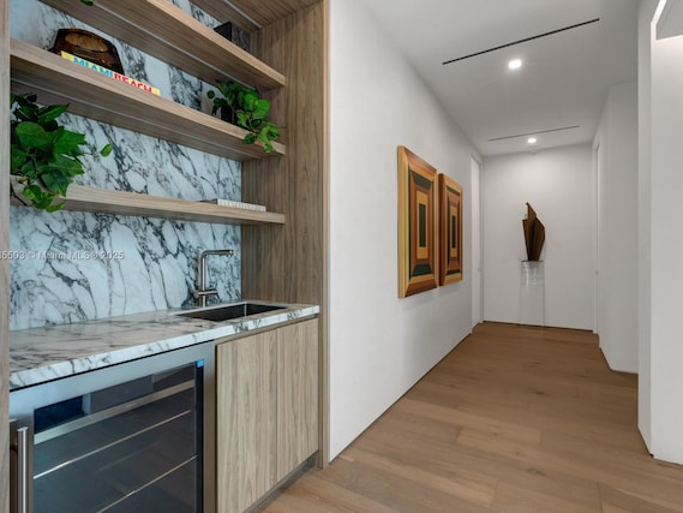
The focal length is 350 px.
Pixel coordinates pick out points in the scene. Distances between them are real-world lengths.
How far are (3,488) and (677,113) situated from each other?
9.69 feet

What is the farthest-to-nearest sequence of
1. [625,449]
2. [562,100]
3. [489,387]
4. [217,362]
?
[562,100]
[489,387]
[625,449]
[217,362]

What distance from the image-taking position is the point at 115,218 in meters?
1.54

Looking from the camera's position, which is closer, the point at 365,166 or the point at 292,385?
the point at 292,385

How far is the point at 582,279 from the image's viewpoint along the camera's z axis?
16.3 ft

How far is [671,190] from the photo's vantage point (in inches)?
70.7

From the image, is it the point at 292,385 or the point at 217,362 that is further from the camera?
the point at 292,385

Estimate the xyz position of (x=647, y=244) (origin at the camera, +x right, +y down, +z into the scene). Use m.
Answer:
(1.70, -0.07, 1.91)

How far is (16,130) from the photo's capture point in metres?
0.93

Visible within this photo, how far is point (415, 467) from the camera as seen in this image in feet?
6.07

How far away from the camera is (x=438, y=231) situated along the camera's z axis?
3391 millimetres

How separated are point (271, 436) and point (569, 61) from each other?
342cm

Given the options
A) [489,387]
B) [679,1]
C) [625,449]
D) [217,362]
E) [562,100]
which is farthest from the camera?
[562,100]

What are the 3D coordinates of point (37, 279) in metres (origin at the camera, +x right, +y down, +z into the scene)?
(-1.07, 0.08, 1.30)

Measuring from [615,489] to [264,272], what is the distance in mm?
2055

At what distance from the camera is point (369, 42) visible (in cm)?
225

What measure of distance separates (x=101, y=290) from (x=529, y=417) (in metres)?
2.63

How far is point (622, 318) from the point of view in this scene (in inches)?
127

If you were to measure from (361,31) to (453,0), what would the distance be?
23.0 inches

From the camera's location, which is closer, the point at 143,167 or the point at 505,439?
the point at 143,167

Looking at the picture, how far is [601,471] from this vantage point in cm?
179

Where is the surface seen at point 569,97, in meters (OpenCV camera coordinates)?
(2.27, -1.58, 3.45)

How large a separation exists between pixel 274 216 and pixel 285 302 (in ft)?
1.52
